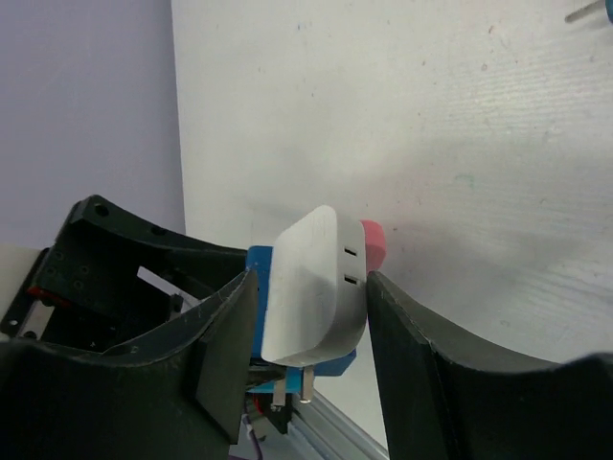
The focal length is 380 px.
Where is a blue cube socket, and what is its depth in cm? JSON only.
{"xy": [259, 254], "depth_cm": 20.6}
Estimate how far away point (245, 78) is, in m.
0.426
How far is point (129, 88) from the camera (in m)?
0.606
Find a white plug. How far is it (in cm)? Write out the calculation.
Location: (316, 313)
Edges: (310, 364), (328, 206)
Span in pixels = sqrt((328 - 310)^2 + (364 - 206)^2) = 159 px
Actual span: about 6.8 cm
Distance from the camera = focal length * actual span / span in pixels = 380 * 6.8 / 159 = 16.3 cm
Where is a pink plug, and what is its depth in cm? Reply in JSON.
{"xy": [374, 230], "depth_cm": 22.1}
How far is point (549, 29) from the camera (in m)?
0.177
